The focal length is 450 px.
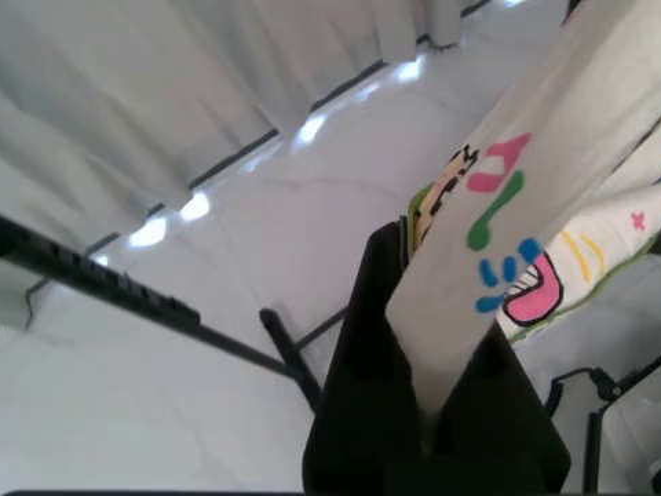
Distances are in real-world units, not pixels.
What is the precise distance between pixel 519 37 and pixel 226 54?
85.7 cm

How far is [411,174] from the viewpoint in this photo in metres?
1.221

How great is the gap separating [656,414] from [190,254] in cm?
114.7

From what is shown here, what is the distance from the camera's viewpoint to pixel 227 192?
1378 millimetres

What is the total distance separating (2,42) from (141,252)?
622 mm

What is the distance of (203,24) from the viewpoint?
109.0 centimetres

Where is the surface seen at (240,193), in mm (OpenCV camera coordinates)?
(-263, -160, 1361)

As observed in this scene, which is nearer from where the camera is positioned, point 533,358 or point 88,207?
point 533,358

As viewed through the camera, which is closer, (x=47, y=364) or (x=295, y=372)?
(x=295, y=372)

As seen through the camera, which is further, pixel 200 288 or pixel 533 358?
pixel 200 288

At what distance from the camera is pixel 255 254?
1261 mm

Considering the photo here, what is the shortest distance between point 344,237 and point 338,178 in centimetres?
19.1

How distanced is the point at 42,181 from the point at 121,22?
0.438 m

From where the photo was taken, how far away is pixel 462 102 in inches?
50.06

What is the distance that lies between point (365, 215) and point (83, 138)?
0.717 m

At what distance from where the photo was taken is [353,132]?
133.5 cm

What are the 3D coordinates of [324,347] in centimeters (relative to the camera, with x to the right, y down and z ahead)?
(-1.3, 24.1, 109.2)

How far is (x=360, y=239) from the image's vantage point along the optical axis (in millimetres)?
1184

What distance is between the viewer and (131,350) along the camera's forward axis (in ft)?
4.084

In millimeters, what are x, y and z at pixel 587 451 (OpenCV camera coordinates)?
(388, 308, 645)

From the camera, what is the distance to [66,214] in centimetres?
127.9
